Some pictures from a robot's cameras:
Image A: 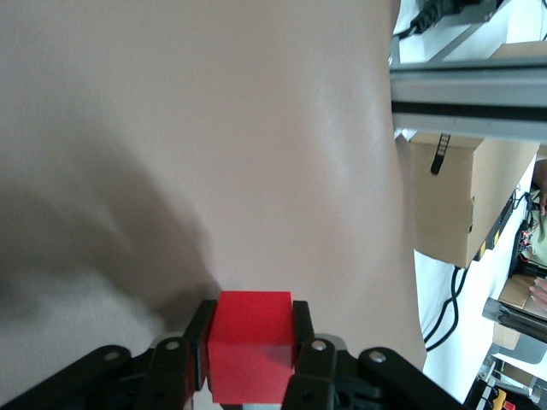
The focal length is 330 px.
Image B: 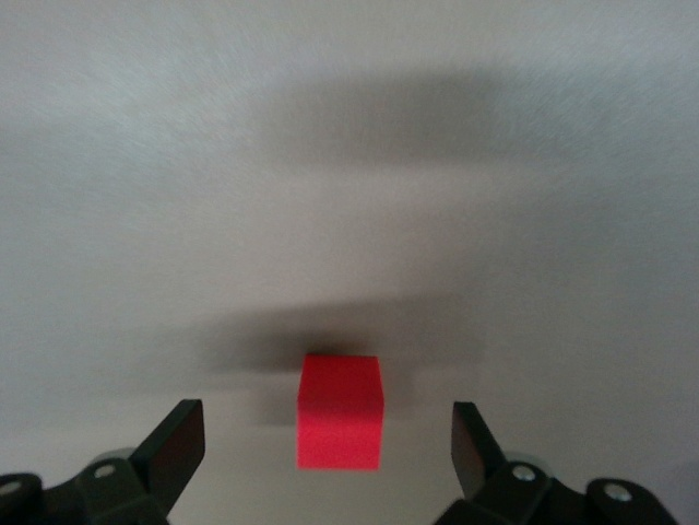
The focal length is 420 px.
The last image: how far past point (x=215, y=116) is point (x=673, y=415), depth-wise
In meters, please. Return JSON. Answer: {"result_m": 0.046}
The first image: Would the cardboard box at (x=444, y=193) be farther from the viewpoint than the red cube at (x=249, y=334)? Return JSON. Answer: {"result": true}
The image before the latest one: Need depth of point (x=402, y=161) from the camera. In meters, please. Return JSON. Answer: {"result_m": 0.299}
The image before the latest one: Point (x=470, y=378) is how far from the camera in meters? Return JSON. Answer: {"result_m": 1.095}
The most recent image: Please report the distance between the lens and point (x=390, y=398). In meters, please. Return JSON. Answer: {"result_m": 0.195}
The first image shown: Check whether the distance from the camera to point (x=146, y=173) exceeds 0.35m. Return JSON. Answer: {"result": false}
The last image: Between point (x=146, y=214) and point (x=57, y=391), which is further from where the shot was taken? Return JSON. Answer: {"result": "point (x=57, y=391)"}
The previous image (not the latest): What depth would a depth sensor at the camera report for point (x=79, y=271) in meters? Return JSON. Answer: {"result_m": 0.145}
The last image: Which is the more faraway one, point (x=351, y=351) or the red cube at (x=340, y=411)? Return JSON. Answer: {"result": "point (x=351, y=351)"}
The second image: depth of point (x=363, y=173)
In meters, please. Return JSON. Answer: {"result_m": 0.161}
